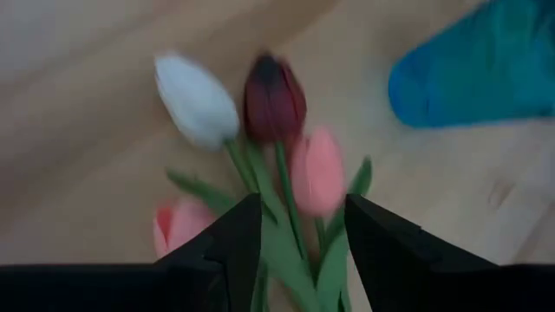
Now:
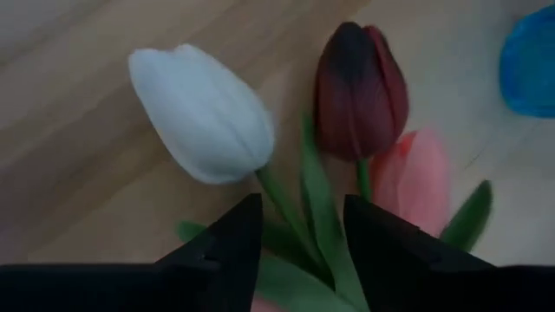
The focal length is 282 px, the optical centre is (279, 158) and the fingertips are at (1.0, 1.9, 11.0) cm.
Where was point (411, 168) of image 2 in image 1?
[314, 152]
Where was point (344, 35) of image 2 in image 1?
[262, 61]
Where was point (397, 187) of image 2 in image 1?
[306, 164]
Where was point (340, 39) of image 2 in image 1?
[260, 63]
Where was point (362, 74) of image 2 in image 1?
[273, 84]
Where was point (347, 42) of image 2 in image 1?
[264, 65]
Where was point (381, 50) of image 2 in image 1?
[286, 72]
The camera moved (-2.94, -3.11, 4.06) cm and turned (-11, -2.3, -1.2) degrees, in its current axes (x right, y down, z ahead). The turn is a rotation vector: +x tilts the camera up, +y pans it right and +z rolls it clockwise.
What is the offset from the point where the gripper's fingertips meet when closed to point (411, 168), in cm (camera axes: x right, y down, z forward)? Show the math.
In image 1: (314, 152)
Lens distortion: small
With the camera's turn undone = (314, 152) rotated by (11, 2.3, 1.2) degrees = (327, 98)
Parallax in x = 327 - 411 = -84 px
Pixels from centre = 327 - 279 = 48 px
Depth = (focal length · move right - pixels from centre · move ahead) / parallax = (282 · (-2.94) - 48 · 4.06) / (-84) = (-829.08 - 194.88) / (-84) = -1023.96 / (-84) = 12.2 cm
Right of the camera = (x - centre x) · depth / focal length = (411 - 279) · 12.2 / 282 = 5.7 cm
Down from the camera = (y - centre y) · depth / focal length = (168 - 158) · 12.2 / 282 = 0.4 cm
From the fingertips = (right, down, depth) - fingertips = (5.7, 0.4, 12.2) - (1.0, 1.9, 11.0) = (4.7, -1.5, 1.2) cm
Is that point where the fingertips would close? no
